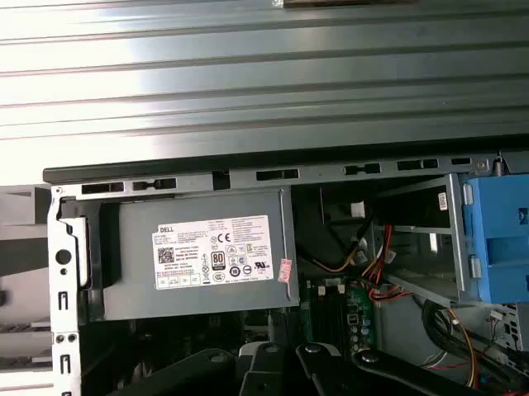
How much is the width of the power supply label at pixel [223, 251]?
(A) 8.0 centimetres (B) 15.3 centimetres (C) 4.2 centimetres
(C)
